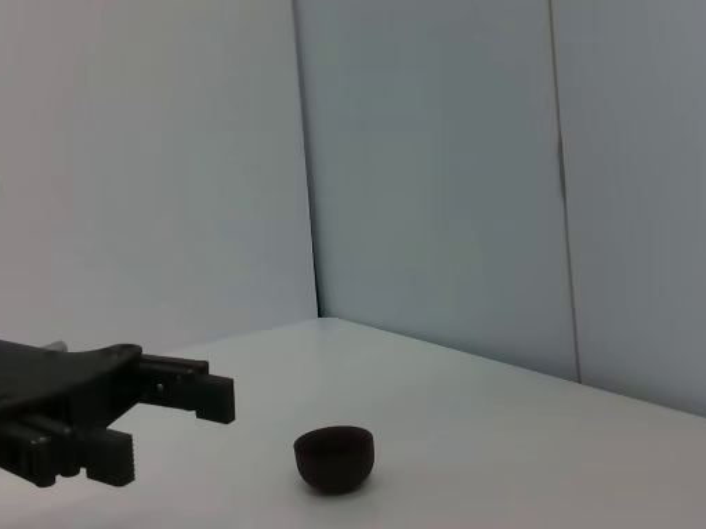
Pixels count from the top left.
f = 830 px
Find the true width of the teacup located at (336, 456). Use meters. The teacup located at (336, 456): about 0.048 m.
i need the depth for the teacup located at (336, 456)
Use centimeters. It's about 51.3 cm away.
